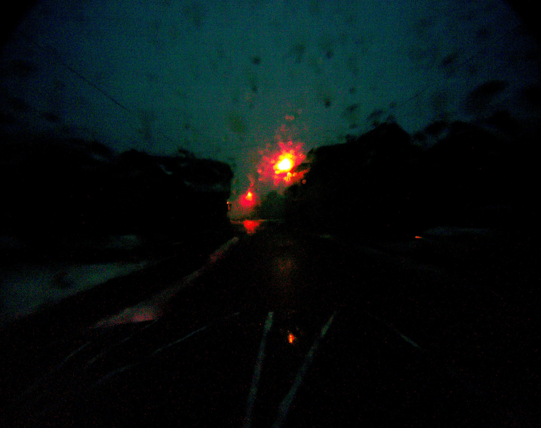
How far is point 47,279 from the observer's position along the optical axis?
4596 millimetres

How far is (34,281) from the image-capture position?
4.41 meters

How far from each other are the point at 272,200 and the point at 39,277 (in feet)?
220

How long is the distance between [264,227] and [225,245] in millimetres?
16454

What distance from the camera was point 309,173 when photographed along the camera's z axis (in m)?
27.7

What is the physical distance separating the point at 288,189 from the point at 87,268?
28.4m

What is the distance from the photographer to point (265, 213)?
71020mm

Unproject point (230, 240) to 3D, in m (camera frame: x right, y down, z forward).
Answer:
(-2.78, 1.65, 12.96)

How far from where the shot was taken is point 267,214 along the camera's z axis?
2811 inches

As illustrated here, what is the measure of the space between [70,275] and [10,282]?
0.96 meters

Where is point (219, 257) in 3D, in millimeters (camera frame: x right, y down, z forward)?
(-1886, 1492, 6810)

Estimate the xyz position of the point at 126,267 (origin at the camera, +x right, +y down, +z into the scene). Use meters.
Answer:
(-4.31, 1.53, 5.64)

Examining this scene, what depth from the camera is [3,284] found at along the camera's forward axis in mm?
4028

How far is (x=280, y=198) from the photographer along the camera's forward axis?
239ft

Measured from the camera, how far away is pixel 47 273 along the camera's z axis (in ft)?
16.1

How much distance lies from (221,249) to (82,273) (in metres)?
4.92

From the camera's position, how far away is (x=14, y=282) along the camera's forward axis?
171 inches
